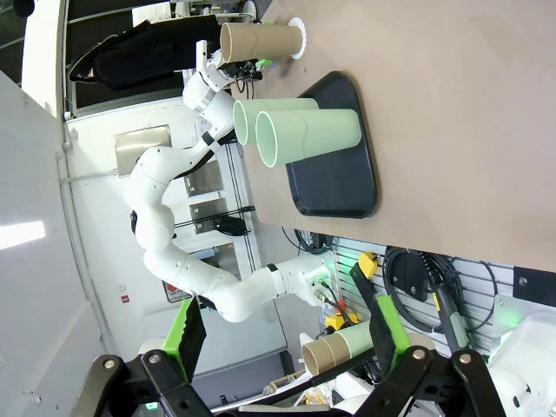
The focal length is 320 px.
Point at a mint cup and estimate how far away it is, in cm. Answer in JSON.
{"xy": [290, 135], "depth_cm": 43.8}
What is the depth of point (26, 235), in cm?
222.9
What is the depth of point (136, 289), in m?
3.948
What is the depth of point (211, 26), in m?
2.032
